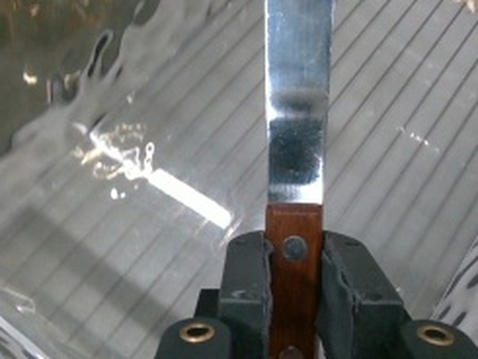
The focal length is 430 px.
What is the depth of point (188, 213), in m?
0.162
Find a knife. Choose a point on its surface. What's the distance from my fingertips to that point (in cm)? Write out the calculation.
Where the fingertips would meet: at (282, 258), depth ≈ 11.2 cm
Knife: at (303, 57), depth ≈ 8.6 cm
Forward = object depth - fingertip depth = 8.6 - 11.2 = -2.6 cm
Right of the fingertips ≈ 0.2 cm
Down from the fingertips ≈ -4.2 cm
Straight-line distance = √(forward² + right² + down²) = √((-2.6)² + 0.2² + (-4.2)²) = 4.9 cm
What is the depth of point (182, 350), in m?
0.063
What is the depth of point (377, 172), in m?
0.174
